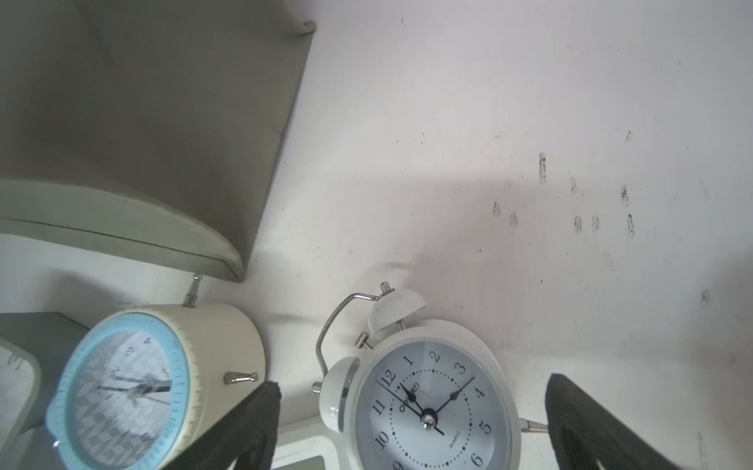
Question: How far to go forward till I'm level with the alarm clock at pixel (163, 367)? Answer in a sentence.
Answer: Measured along the approach axis, the fingertips are short of the alarm clock at pixel (163, 367) by 33 mm.

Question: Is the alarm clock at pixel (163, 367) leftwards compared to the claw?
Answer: yes

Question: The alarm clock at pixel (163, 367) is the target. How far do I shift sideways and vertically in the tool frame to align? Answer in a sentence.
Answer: The in-plane displacement from the gripper axis to the alarm clock at pixel (163, 367) amounts to 118 mm to the left and 32 mm down.

